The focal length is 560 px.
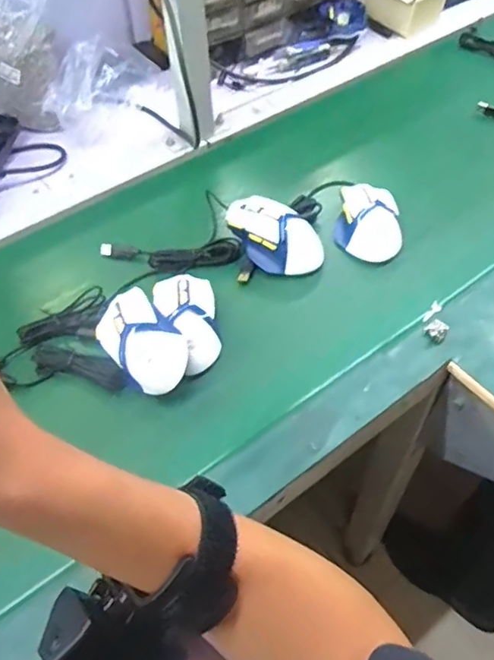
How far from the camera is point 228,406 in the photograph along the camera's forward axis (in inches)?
22.59

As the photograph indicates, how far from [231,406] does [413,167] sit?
0.452 meters

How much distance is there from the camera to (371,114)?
0.853 meters

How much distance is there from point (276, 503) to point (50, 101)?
0.695 metres

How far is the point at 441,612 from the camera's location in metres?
1.165

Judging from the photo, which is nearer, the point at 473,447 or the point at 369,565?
the point at 473,447

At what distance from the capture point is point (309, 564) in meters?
0.286

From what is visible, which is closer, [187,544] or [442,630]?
[187,544]

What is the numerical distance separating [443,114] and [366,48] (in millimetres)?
234

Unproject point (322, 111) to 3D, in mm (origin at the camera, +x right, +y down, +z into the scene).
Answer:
(116, -333, 863)

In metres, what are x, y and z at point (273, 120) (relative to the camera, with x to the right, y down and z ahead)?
(0.041, -0.319, 0.864)

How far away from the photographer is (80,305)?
646 millimetres

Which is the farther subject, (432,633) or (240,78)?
(432,633)

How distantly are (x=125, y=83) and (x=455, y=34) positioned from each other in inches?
23.81

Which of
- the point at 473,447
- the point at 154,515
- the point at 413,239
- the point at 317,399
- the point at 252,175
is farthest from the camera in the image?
the point at 252,175

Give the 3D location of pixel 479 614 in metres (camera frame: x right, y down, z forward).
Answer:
(0.445, 0.544, 1.072)

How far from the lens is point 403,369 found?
0.563m

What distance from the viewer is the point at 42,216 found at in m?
0.796

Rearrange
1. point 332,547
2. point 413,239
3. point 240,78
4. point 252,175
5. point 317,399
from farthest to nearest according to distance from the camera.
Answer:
point 332,547 > point 240,78 > point 252,175 > point 413,239 > point 317,399

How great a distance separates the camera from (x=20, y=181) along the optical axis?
0.817 meters

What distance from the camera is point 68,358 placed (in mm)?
600

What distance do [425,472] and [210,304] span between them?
62.6cm
